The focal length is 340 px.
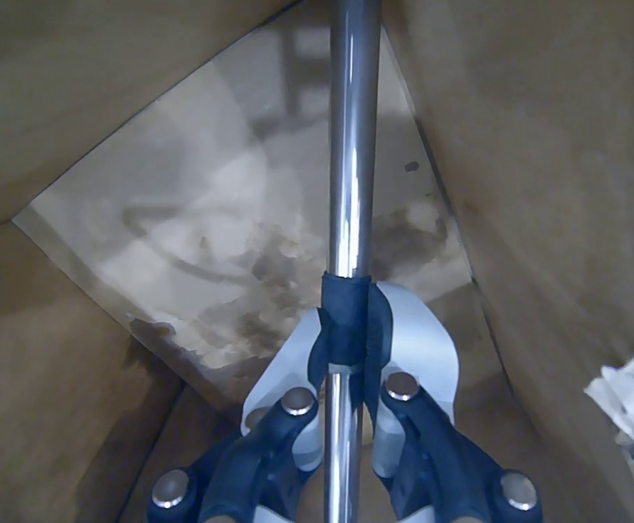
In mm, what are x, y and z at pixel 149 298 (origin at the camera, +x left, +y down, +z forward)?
(107, 26, 228)

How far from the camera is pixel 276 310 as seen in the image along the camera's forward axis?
0.750ft

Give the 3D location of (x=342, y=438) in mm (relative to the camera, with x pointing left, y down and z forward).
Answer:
(-9, 71, 128)

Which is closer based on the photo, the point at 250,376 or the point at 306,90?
the point at 306,90

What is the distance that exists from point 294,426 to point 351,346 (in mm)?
45

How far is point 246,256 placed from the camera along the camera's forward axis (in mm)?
213

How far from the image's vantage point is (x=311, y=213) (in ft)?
0.655

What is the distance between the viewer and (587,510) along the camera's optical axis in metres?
0.159

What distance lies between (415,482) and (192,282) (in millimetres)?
185

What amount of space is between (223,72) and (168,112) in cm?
3.4

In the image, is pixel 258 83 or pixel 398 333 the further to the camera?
pixel 258 83

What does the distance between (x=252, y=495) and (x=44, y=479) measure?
151 millimetres

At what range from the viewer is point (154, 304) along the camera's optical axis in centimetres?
23.0

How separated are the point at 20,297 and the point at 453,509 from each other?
217 millimetres

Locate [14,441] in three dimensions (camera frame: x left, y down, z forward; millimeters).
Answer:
(132, 78, 150)

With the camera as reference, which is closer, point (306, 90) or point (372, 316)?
point (372, 316)

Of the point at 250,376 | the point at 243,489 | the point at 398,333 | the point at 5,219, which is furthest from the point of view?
the point at 250,376

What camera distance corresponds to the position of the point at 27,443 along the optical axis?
154 mm

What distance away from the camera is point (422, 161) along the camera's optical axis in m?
0.184

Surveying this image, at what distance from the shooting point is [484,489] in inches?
2.36

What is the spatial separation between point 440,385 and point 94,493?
7.18 inches

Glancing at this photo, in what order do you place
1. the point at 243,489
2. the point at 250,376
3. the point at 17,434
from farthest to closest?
the point at 250,376 → the point at 17,434 → the point at 243,489

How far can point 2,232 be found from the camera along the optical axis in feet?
0.631
